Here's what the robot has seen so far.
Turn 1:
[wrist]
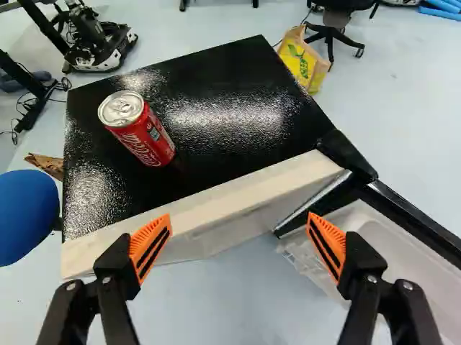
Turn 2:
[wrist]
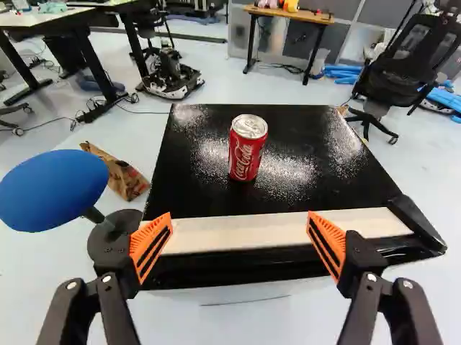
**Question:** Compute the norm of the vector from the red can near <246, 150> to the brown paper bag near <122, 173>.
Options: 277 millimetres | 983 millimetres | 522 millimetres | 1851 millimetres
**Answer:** 983 millimetres

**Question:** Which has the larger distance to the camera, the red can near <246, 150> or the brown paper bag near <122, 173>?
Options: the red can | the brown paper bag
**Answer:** the brown paper bag

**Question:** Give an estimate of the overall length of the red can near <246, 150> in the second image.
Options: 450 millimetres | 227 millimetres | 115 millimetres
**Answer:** 115 millimetres

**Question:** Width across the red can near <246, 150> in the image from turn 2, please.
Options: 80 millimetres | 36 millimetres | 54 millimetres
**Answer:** 54 millimetres

